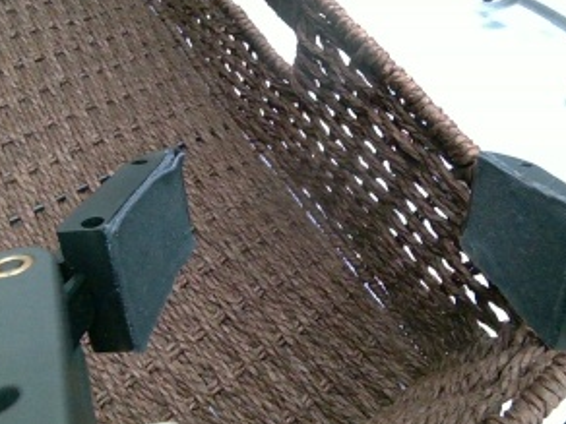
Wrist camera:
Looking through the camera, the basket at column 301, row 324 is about 216mm away.
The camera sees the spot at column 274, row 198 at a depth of 249mm.
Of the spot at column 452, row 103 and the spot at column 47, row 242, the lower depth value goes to the spot at column 47, row 242.
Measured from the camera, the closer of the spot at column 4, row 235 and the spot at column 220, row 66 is the spot at column 4, row 235.
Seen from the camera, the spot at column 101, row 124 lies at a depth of 260mm.
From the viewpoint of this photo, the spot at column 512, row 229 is 93mm away.
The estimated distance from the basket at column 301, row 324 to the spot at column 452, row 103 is 204mm.
